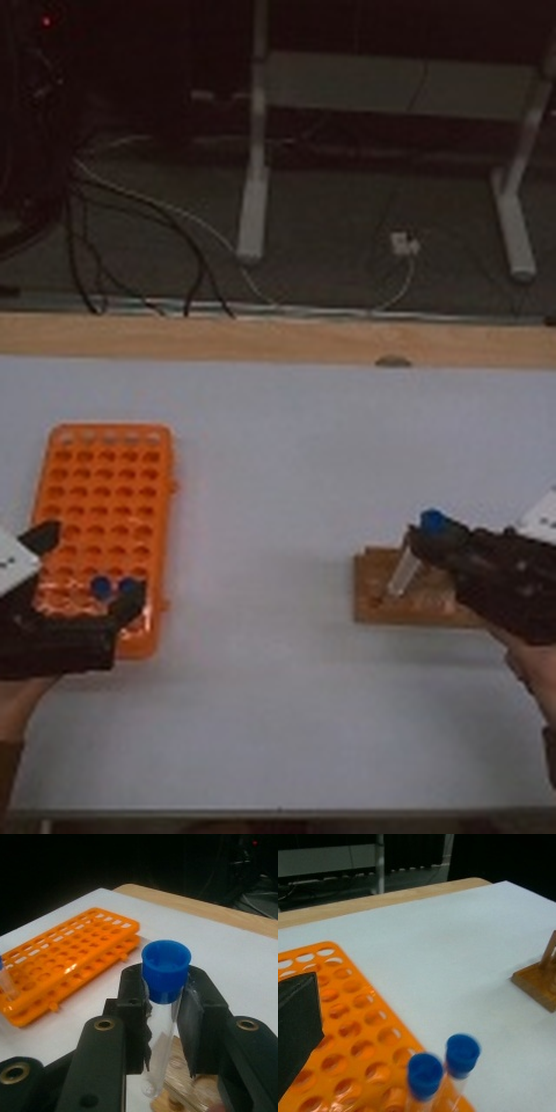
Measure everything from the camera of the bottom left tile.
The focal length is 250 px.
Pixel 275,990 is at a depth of 33.3 centimetres.
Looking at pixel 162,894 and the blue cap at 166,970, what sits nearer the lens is the blue cap at 166,970.
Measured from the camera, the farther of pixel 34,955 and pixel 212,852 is pixel 212,852.
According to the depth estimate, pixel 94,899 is 62.6 centimetres from the camera.
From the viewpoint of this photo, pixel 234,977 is 36.2 centimetres away.
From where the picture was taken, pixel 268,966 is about 36.9 centimetres away.
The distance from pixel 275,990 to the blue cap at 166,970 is 31.6 centimetres.
